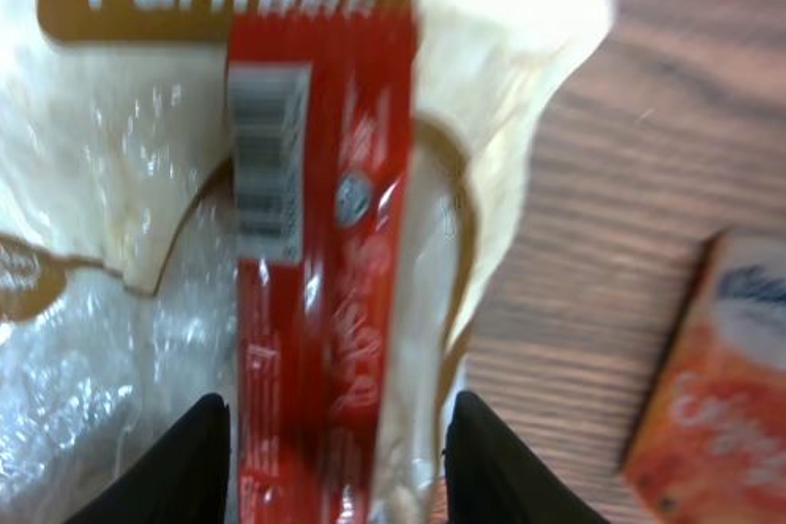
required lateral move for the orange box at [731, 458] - Right
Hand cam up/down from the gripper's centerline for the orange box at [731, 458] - Down
